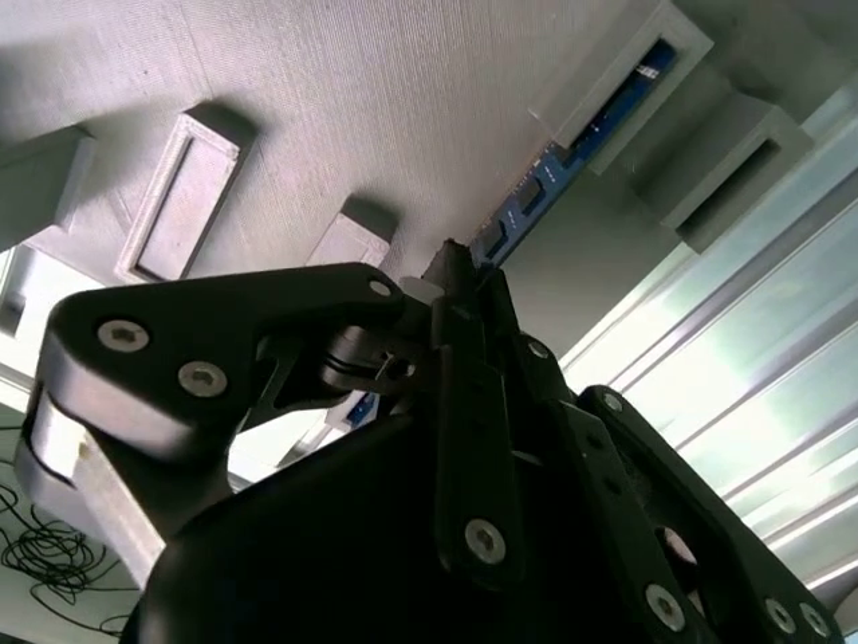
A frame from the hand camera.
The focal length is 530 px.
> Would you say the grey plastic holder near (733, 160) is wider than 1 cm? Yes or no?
Yes
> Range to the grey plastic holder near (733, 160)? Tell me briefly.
Looks like 12.6 cm.
